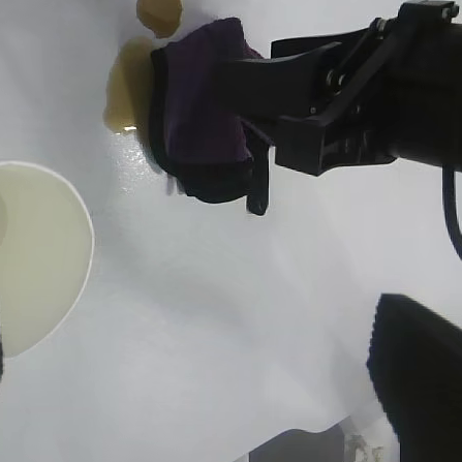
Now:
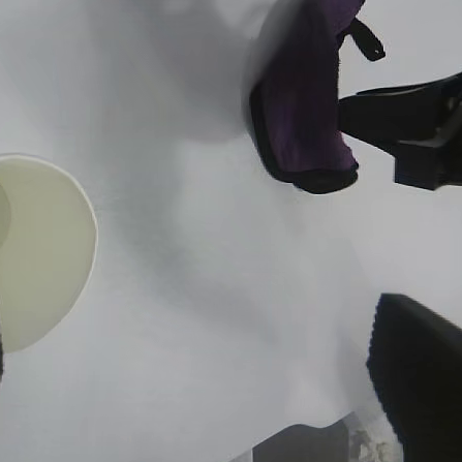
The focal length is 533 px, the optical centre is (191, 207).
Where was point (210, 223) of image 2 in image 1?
[206, 228]
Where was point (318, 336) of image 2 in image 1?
[314, 341]
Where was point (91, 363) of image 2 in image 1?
[87, 368]
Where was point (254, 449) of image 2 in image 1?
[250, 453]
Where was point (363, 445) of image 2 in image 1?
[359, 450]
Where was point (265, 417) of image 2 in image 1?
[260, 421]
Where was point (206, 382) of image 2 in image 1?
[201, 387]
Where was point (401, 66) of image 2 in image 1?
hidden
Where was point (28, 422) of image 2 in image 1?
[23, 427]
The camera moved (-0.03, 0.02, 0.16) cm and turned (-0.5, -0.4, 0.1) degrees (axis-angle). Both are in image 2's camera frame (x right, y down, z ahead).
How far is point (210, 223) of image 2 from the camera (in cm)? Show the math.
Same point in image 1: (206, 228)
Lens distortion: small
Corrected for the turn = (206, 228) rotated by (0.5, 0.4, -0.1) degrees = (210, 223)
Shift in x = 210 − 210 = 0 px, too small to triangulate
Estimated depth ≈ 33.2 cm
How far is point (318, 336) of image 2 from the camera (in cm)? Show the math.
Same point in image 1: (314, 341)
Lens distortion: small
Corrected for the turn = (314, 341) rotated by (0.5, 0.4, -0.1) degrees = (318, 336)
Shift in x = 318 − 318 = 0 px, too small to triangulate
Estimated depth ≈ 42.4 cm
